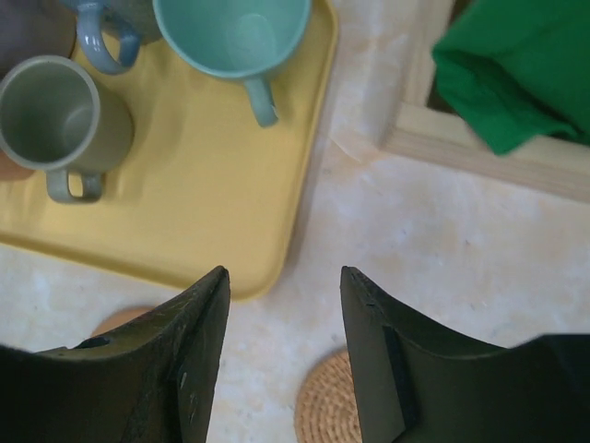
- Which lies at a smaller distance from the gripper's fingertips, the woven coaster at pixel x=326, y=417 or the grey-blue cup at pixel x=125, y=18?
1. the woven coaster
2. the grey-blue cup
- 1
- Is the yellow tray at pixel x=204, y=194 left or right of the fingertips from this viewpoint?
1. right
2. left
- 2
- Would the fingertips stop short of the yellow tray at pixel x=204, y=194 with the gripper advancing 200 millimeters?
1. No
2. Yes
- 1
